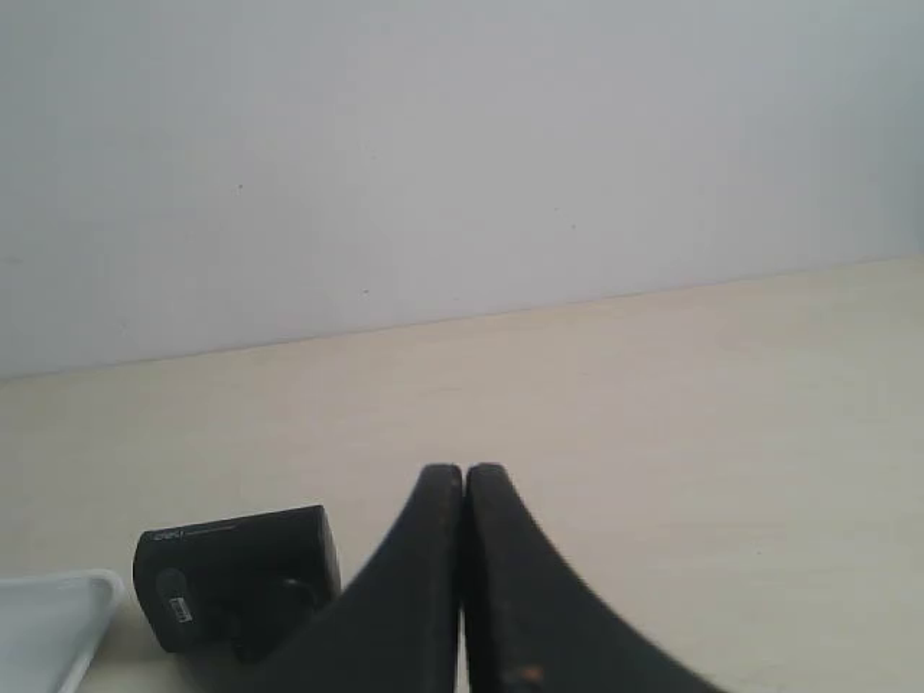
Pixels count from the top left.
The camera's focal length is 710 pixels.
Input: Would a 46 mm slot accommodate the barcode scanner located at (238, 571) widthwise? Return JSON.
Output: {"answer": false}
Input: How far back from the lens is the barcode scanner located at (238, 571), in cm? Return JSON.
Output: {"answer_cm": 35.9}
